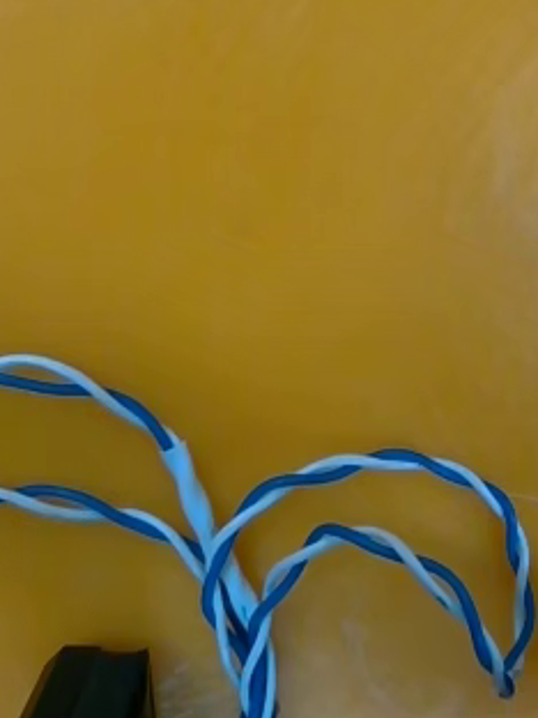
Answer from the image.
[request] How far away from the viewer does the spot at (152, 558) sit? Reply in plain English.
[reply] In camera coordinates, the spot at (152, 558) has a depth of 10.6 centimetres.
[request] Looking at this photo, what's the depth of the spot at (97, 620)? Reply in plain English.
[reply] The distance from the camera to the spot at (97, 620) comes out to 10.8 centimetres.
[request] Estimate how far from the lens the spot at (472, 378) is. Reply in plain English.
[reply] From the lens, the spot at (472, 378) is about 10.1 centimetres away.
[request] Tell me if the spot at (242, 233) is beyond 5 centimetres from the camera.
[reply] Yes
[request] depth of the spot at (203, 187)
Reply in plain English.
[reply] The scene depth at the spot at (203, 187) is 9.3 centimetres.
